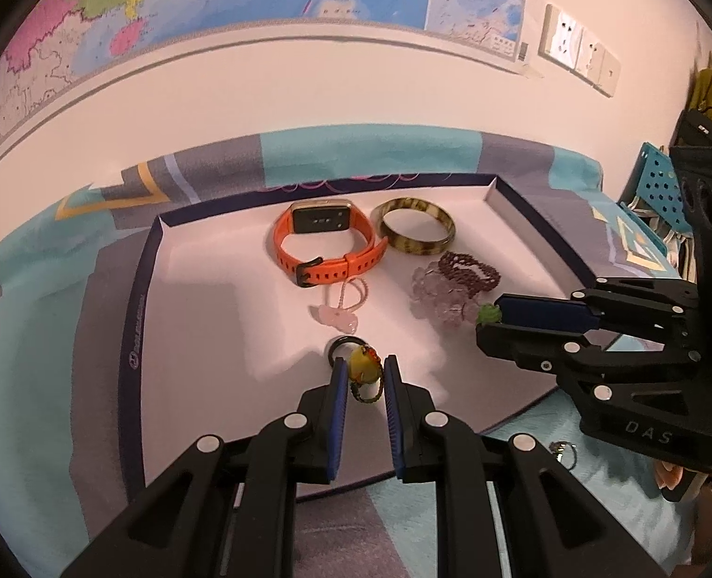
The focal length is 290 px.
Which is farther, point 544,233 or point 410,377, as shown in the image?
point 544,233

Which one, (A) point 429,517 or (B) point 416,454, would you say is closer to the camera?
(B) point 416,454

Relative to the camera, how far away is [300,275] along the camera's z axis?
0.164 meters

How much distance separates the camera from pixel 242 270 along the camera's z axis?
0.176m

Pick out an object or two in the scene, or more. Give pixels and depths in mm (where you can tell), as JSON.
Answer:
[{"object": "tortoiseshell bangle", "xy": [415, 226]}, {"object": "white tray", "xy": [211, 317], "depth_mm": 152}, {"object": "orange watch", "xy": [327, 244], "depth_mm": 197}, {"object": "yellow bead ring", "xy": [363, 371]}, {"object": "purple bead bracelet", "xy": [468, 274]}, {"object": "black ring", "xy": [343, 349]}]

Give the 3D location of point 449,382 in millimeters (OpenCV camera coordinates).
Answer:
(49, 49, 139)

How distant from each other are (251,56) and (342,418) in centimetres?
27.3

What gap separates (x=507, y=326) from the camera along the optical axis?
0.120 metres

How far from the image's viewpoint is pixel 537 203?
0.886ft

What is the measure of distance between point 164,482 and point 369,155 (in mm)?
293

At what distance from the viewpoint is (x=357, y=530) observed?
0.092 metres

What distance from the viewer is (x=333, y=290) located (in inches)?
6.75

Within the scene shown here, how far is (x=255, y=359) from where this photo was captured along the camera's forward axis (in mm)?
139

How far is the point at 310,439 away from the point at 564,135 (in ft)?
1.774

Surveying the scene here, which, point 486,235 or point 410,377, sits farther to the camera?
point 486,235

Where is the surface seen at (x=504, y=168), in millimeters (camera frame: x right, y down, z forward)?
(201, -165, 331)

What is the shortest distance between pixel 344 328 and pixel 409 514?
10.1cm

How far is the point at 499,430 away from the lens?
12.3cm
